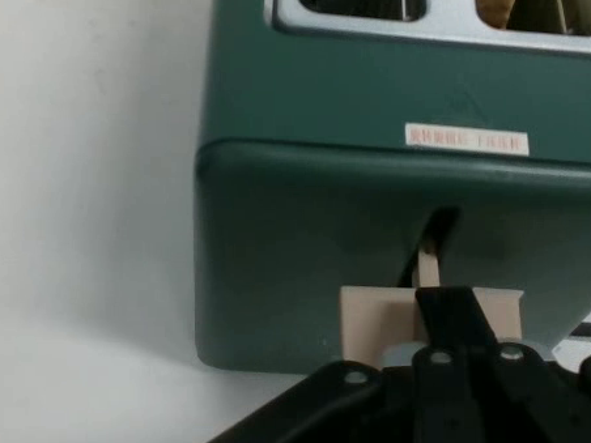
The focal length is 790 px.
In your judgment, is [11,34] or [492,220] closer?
[492,220]

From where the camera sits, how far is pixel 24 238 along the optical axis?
0.359 meters

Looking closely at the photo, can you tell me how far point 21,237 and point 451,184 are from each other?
0.746 ft

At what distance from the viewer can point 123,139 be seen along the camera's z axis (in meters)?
0.390

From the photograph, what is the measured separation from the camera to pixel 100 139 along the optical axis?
1.277ft

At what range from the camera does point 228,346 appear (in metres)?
0.306

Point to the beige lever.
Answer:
[391,315]

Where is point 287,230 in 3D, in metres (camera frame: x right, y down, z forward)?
(-0.002, 0.003, 0.220)

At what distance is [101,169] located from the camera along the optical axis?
0.381 metres

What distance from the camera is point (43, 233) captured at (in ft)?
1.186

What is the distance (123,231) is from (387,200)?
19.1cm

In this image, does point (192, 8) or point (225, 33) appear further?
point (192, 8)

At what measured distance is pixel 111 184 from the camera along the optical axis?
0.377 meters

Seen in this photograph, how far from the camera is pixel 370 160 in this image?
0.653 ft

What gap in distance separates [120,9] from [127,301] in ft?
0.563

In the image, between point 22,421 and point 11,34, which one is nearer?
point 22,421

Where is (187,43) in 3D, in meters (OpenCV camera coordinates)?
(-0.057, -0.094, 0.424)

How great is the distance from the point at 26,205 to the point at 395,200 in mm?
221
